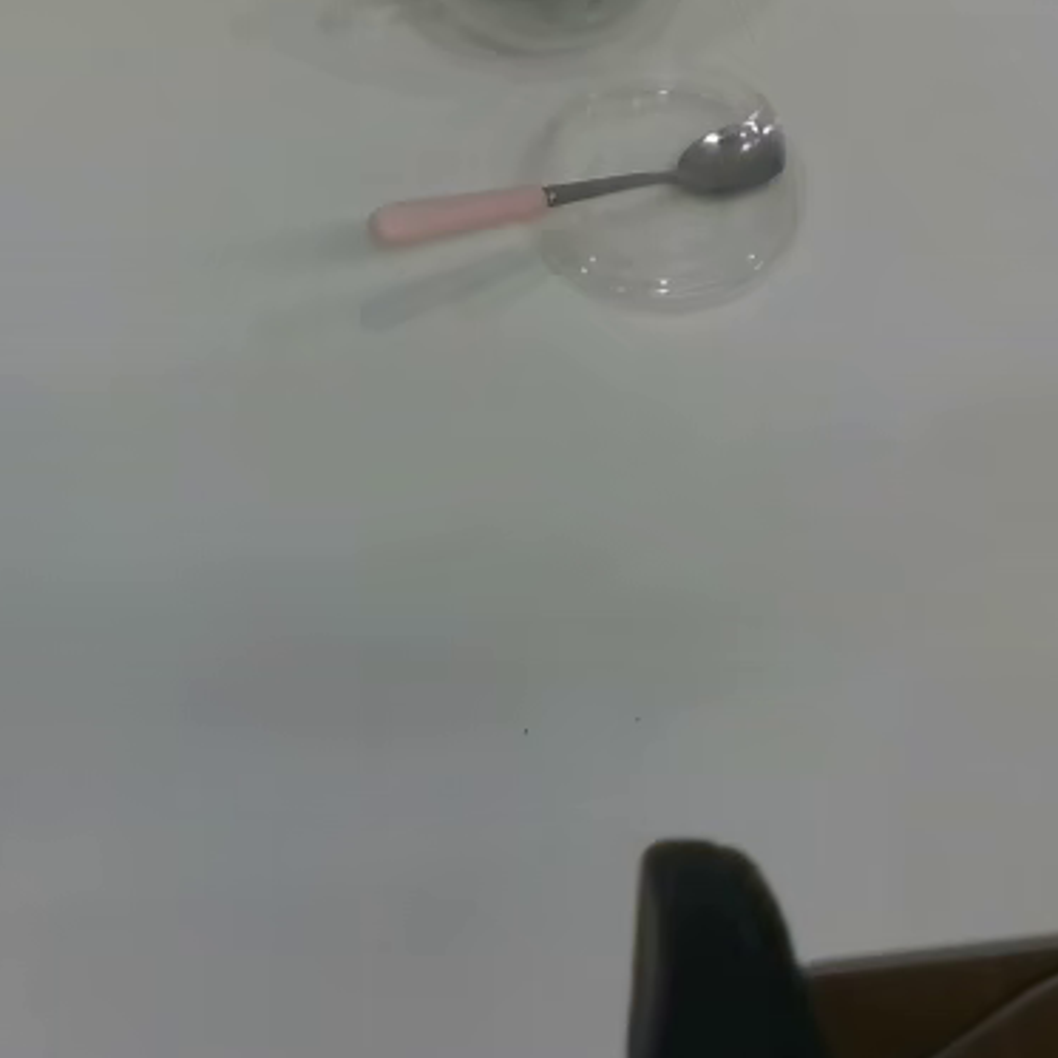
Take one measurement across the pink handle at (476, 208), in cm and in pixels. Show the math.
Physical size ≈ 5.6 cm
Opposite edges: (373, 230), (545, 195)
Apparent size = sqrt((545 - 373)^2 + (230 - 195)^2) = 176 px
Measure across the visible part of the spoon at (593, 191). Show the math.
Physical size ≈ 13.5 cm
Opposite edges: (378, 243), (784, 146)
Apparent size = sqrt((784 - 378)^2 + (243 - 146)^2) = 417 px
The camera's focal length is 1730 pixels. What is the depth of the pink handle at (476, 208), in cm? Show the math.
Distance = focal length * physical size / apparent size = 1730 * 5.6 / 176 = 55.0 cm
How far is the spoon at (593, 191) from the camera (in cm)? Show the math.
Distance = focal length * physical size / apparent size = 1730 * 13.5 / 417 = 56.0 cm
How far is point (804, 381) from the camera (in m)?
0.53
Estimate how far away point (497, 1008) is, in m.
0.45
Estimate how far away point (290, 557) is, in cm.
50.8
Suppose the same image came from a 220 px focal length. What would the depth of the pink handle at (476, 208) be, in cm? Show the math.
Distance = focal length * physical size / apparent size = 220 * 5.6 / 176 = 7.0 cm
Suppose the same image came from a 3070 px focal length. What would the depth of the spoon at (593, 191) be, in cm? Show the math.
Distance = focal length * physical size / apparent size = 3070 * 13.5 / 417 = 99.4 cm
